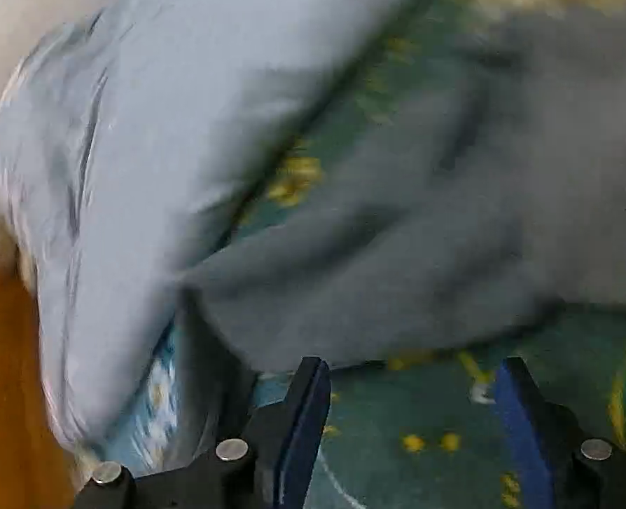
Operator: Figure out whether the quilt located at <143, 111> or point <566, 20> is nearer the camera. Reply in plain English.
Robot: Going with point <566, 20>.
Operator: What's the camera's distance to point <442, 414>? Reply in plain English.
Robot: It's roughly 16.7 centimetres from the lens.
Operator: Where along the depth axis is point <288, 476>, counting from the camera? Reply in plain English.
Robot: About 7.8 centimetres from the camera.
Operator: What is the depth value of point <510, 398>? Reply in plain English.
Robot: The depth is 9.4 centimetres.
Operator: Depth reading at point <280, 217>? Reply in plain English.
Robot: Its depth is about 28.1 centimetres.
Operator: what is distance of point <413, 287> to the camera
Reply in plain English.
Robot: Maybe 18.2 centimetres.
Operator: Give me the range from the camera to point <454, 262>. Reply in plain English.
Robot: 16.9 centimetres, roughly.
